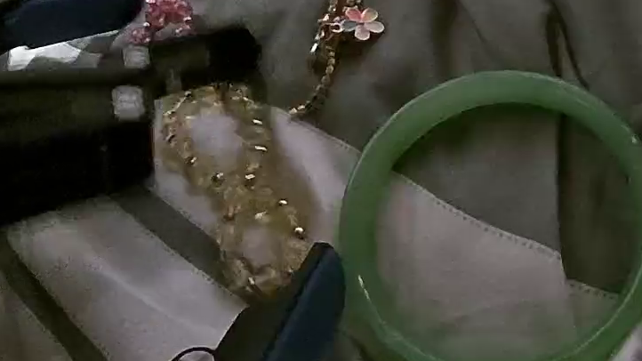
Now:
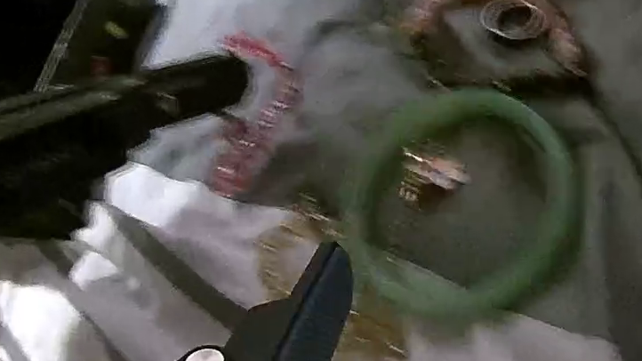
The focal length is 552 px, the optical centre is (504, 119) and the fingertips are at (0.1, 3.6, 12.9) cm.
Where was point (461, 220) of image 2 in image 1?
[379, 86]
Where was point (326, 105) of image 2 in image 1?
out of view
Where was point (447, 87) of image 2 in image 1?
out of view
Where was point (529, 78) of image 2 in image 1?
out of view
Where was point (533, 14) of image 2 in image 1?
out of view
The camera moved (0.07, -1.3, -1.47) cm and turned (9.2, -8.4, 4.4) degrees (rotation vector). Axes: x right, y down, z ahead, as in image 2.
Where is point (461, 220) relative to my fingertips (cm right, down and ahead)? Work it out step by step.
Match in image 1: (379, 86)
Lens distortion: small
Corrected for the turn = (379, 86) rotated by (-9.2, 8.4, -4.4) degrees = (463, 181)
Parallax in y = 181 - 220 = -39 px
Pixels from centre = 181 - 119 = 62 px
Depth = (focal length × move down - pixels from centre × move ahead) / parallax = (552 × (-1.3) - 62 × (-1.47)) / (-39) = (-717.6 - (-91.14)) / (-39) = -626.46 / (-39) = 16.1 cm
Right of the camera = (x - centre x) × depth / focal length = (461 - 504) × 16.1 / 552 = -1.3 cm
Down from the camera = (y - centre y) × depth / focal length = (220 - 119) × 16.1 / 552 = 2.9 cm
From the fingertips = (right, down, depth) - fingertips = (-1.3, 2.9, 16.1) - (0.1, 3.6, 12.9) = (-1.4, -0.7, 3.2) cm
Is that point where the fingertips would close? no
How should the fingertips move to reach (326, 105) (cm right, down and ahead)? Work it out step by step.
Match in image 1: out of view, so can't triangulate
Depth by eye ≈ 20.4 cm
Right of the camera ≈ -6.8 cm
Down from the camera ≈ -0.5 cm
From the fingertips = (right, down, depth) - fingertips = (-6.8, -0.5, 20.4) - (0.1, 3.6, 12.9) = (-6.9, -4.1, 7.5) cm
Is that point where the fingertips would close? no
